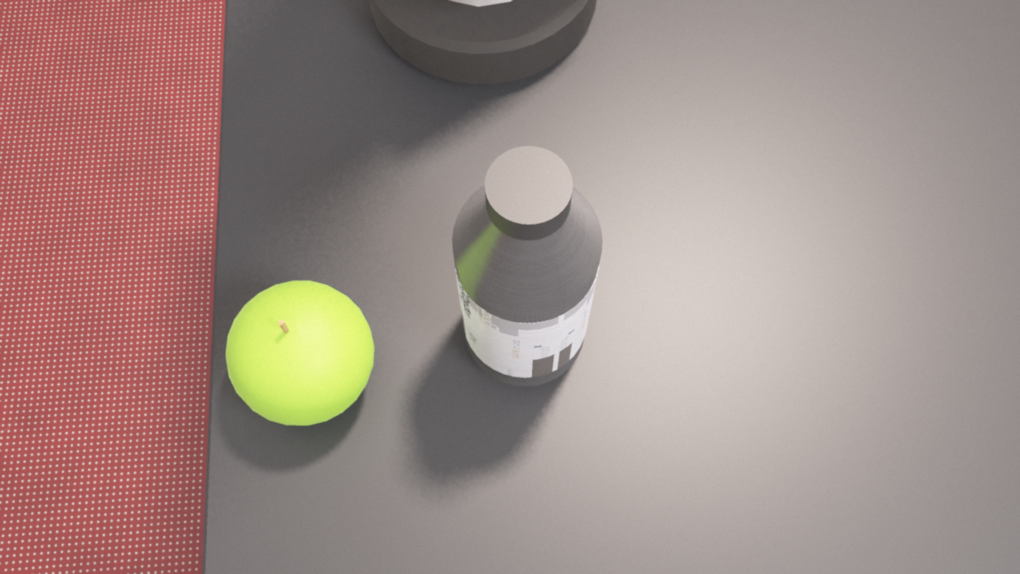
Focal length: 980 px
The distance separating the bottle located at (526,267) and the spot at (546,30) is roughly 18.8 centimeters.
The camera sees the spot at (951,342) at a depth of 46.5 centimeters.
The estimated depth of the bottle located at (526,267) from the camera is 35.1 centimeters.
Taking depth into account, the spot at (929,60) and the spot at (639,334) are 22.5 centimeters apart.
